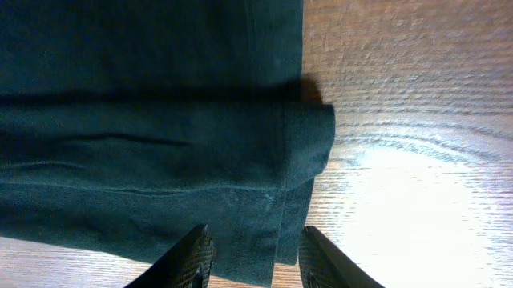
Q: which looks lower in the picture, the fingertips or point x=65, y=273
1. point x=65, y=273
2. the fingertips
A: 1.
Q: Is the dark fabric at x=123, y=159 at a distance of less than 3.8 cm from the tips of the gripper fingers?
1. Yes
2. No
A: 2.
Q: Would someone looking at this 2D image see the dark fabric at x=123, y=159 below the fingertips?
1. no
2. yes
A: 1.
